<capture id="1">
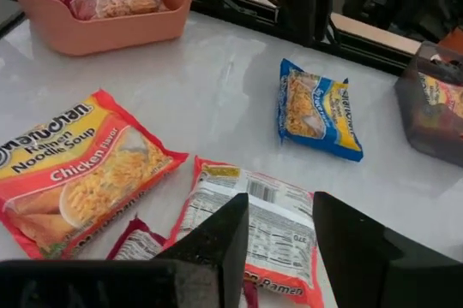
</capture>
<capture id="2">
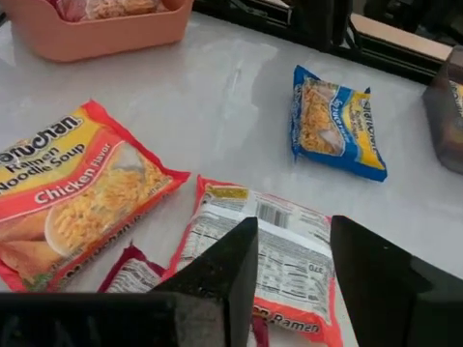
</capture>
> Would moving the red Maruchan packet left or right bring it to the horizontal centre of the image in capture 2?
right
